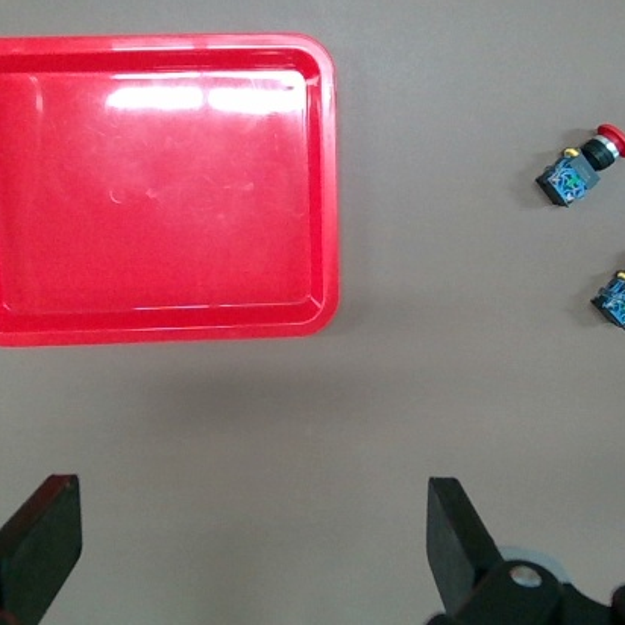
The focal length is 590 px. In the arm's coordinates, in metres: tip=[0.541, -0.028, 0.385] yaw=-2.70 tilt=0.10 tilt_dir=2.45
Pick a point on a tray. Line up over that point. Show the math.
Tray: pixel (141, 181)
Spot straight below the gripper: (264, 258)
Offset right in the picture ≈ -0.111 m
Offset up in the picture ≈ 0.074 m
Picture right, in the arm's axes = (cos(yaw), sin(yaw)) = (cos(-2.70), sin(-2.70)) = (-0.904, -0.427)
Picture up, in the arm's axes = (-sin(yaw), cos(yaw)) = (0.427, -0.904)
Move = offset right × picture right + offset up × picture up = -0.111 × (-0.904, -0.427) + 0.074 × (0.427, -0.904) = (0.132, -0.019) m
New position = tip + move = (0.541, -0.028) + (0.132, -0.019) = (0.673, -0.047) m
Length of the move = √(0.132² + (-0.019)²) = 0.133 m
Lined up before the move (within 0.02 m)? 0.133 ≥ 0.02, so no
